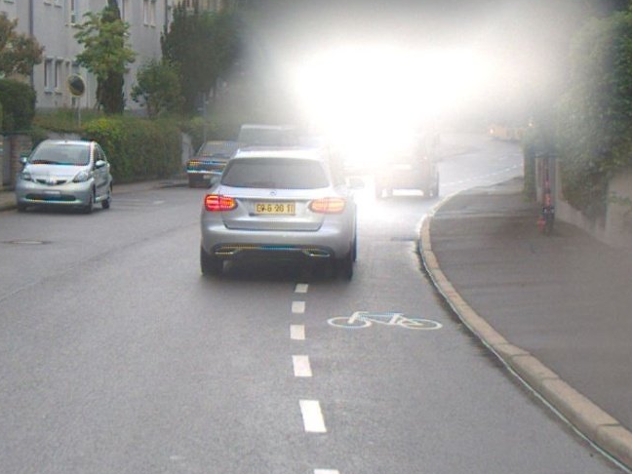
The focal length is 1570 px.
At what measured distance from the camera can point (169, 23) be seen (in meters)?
69.0

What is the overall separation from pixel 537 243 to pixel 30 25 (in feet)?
101

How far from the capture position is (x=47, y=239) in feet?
75.8

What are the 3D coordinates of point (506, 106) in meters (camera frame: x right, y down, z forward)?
(4.30, -2.81, 35.84)

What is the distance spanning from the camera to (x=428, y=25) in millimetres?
32058

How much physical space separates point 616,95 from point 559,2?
719 cm

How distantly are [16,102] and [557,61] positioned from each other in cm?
1718

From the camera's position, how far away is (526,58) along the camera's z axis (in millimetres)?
32315

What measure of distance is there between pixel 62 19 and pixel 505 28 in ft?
87.0

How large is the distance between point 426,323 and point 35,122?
29.6 meters

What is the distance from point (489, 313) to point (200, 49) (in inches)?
1921

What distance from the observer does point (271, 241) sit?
17.0 meters

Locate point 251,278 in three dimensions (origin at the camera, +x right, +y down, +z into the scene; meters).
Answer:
(-0.71, 0.43, 17.31)

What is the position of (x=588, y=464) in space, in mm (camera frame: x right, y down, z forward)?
(1315, 1045, 7800)

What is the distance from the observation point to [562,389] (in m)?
9.72

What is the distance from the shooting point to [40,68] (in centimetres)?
5103

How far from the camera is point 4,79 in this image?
135ft

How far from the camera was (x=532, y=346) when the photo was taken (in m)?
11.6
